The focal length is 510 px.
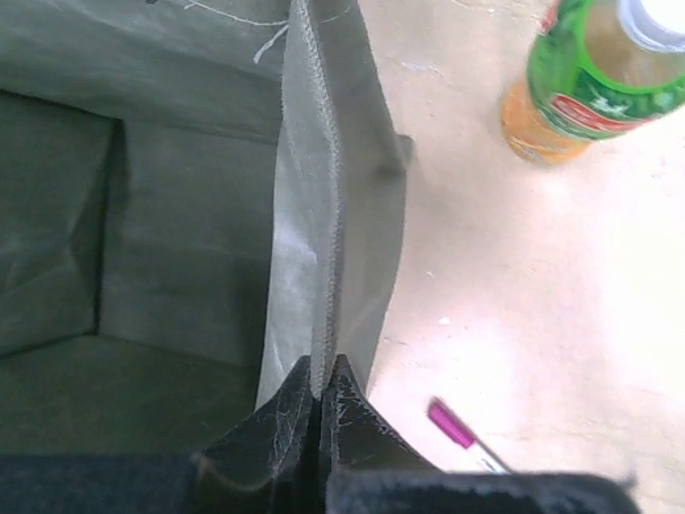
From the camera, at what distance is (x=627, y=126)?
205 millimetres

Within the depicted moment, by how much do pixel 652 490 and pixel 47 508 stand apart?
44.8 centimetres

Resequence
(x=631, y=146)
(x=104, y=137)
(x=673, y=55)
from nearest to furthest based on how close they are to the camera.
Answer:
(x=673, y=55)
(x=631, y=146)
(x=104, y=137)

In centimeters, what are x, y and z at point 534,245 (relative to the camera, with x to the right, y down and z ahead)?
(14.0, -0.8, 37.0)

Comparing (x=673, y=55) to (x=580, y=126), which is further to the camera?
(x=580, y=126)

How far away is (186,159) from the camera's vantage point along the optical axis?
40.0 cm

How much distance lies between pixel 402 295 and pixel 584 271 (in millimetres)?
133

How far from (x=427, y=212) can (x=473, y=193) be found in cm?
3.6

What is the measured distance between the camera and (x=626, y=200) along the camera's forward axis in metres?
0.35

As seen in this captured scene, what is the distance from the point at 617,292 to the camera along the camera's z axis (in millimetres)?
361

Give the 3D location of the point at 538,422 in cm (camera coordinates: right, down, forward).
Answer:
(14.9, 12.6, 37.9)

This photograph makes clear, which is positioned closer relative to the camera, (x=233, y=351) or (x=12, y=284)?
(x=12, y=284)

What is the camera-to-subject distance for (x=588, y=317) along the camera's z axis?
0.37 meters

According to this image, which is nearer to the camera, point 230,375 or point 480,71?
point 480,71

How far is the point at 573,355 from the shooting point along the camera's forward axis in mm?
370

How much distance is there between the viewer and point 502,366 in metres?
0.38

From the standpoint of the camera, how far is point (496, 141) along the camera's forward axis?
0.37m

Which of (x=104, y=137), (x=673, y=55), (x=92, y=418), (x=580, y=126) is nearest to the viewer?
(x=673, y=55)

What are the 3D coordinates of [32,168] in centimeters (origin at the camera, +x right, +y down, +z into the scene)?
(-21.4, -6.0, 35.7)

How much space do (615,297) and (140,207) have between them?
0.37m

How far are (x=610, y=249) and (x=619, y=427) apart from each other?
5.26 inches

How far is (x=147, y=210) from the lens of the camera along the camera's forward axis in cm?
40.9

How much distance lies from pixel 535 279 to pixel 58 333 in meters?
0.36
